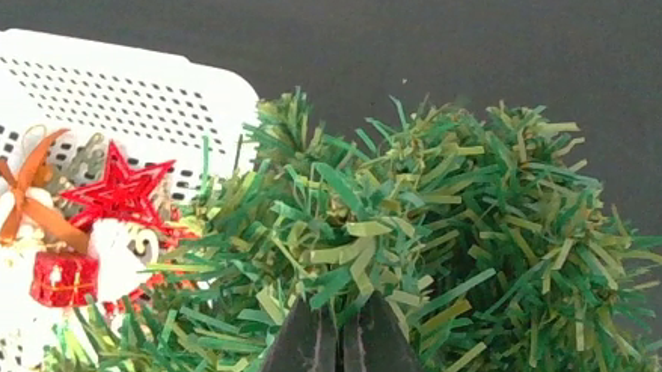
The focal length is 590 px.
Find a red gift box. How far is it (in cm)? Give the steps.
Pixel: (64, 276)
Opposite edges: (34, 278), (97, 281)
Size in pixels = sqrt((97 - 34)^2 + (281 - 278)^2) = 63 px
Physical size ≈ 4.2 cm
Depth = focal length * physical size / size in pixels = 590 * 4.2 / 63 = 39.3 cm
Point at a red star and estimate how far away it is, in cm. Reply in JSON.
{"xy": [121, 196], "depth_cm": 45.0}
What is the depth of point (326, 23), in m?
0.496
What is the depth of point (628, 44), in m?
0.445
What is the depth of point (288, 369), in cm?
6.8
